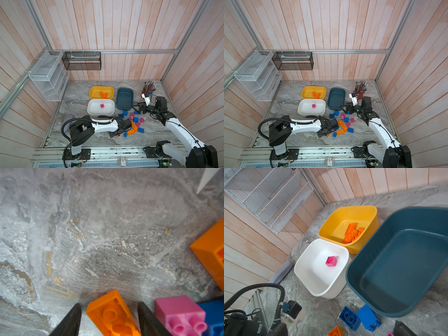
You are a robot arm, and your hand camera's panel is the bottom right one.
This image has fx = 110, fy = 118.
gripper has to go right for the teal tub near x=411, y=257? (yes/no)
yes

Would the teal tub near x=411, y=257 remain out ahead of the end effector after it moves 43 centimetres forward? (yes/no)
no

